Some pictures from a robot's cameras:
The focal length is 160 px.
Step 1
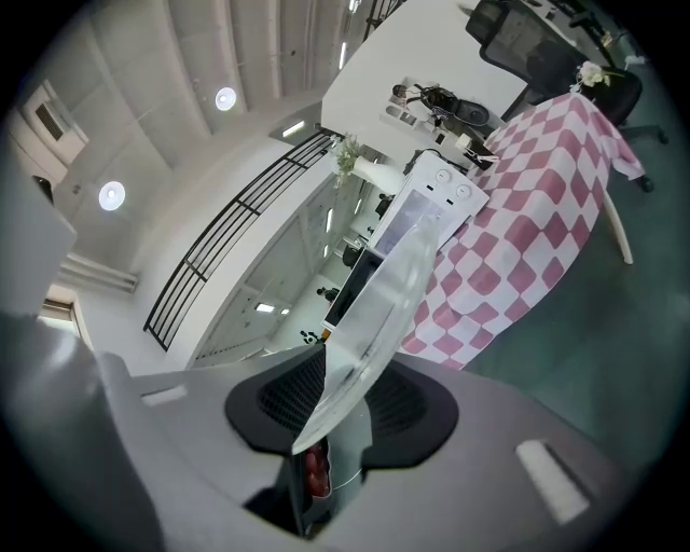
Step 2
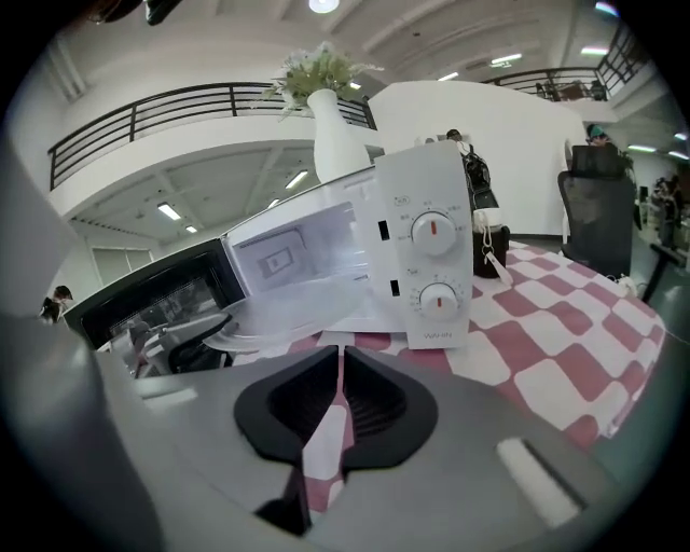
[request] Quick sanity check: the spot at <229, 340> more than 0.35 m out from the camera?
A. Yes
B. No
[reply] B
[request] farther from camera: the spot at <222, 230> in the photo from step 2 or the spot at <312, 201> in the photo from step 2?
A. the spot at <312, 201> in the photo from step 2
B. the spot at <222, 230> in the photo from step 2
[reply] B
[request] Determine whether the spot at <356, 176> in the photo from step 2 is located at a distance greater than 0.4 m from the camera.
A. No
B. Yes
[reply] A
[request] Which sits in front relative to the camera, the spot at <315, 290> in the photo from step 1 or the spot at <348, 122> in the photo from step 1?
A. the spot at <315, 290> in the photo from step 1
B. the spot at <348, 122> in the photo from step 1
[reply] B
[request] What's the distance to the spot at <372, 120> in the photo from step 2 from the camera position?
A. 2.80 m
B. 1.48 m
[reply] A
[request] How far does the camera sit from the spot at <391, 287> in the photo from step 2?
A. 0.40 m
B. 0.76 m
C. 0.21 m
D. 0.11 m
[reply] C
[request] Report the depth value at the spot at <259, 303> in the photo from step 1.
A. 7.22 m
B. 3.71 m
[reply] B
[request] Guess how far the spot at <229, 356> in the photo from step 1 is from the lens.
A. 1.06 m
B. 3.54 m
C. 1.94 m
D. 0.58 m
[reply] B
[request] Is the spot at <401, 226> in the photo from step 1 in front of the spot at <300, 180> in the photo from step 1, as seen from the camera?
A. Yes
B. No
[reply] A
